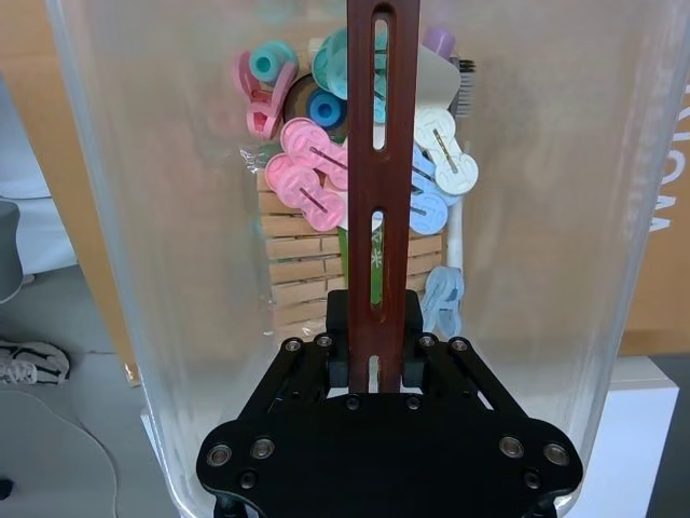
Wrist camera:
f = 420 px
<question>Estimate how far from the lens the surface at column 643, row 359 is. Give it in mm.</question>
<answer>397</answer>
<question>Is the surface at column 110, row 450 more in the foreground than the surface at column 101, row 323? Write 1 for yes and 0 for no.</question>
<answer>0</answer>
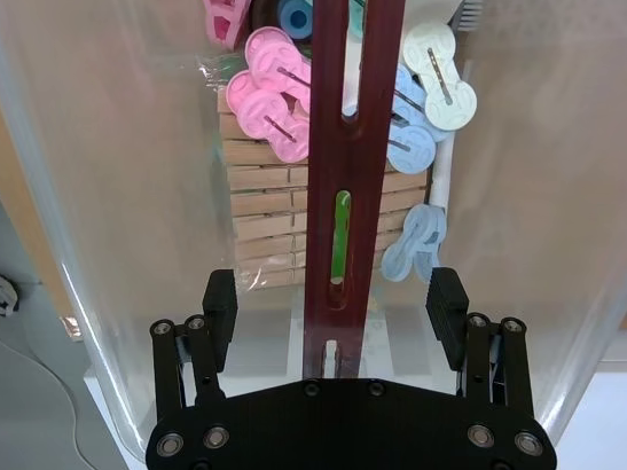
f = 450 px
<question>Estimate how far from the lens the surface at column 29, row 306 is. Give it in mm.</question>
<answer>1070</answer>
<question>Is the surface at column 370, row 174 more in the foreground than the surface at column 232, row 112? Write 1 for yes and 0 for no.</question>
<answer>1</answer>
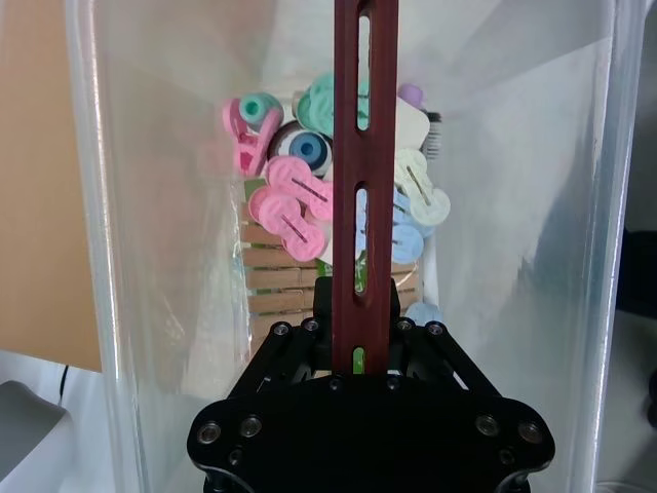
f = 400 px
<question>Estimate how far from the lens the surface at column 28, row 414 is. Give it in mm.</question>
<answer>471</answer>
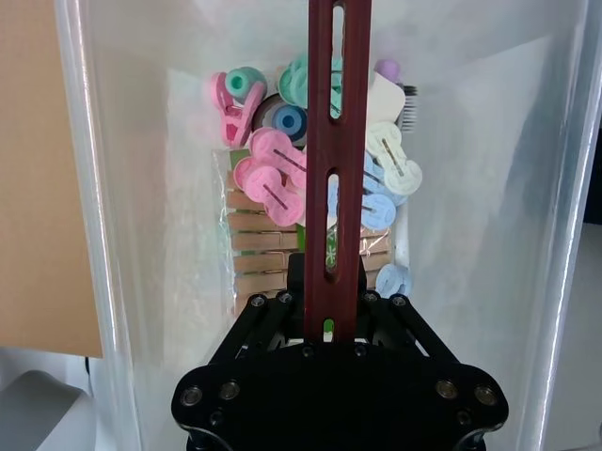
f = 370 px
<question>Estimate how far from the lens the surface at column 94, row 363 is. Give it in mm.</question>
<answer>629</answer>
